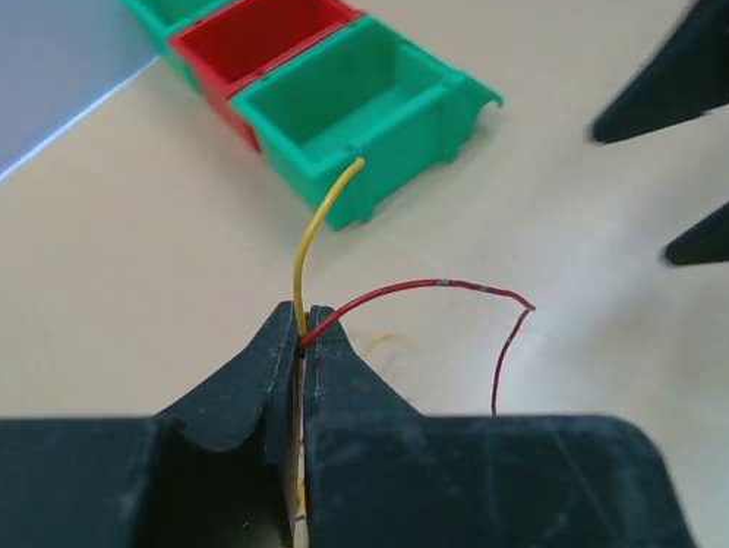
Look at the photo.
camera-to-point at (104, 482) distance (m) = 0.033
the point at (431, 238) distance to camera (m) = 0.434
camera-to-point at (81, 204) distance (m) = 0.512
the point at (75, 195) distance from the point at (431, 238) (m) = 0.336
the point at (75, 195) depth value (m) = 0.519
the point at (562, 339) depth (from camera) (m) = 0.377
depth to the point at (542, 484) (m) = 0.033
range to the point at (647, 375) (m) = 0.357
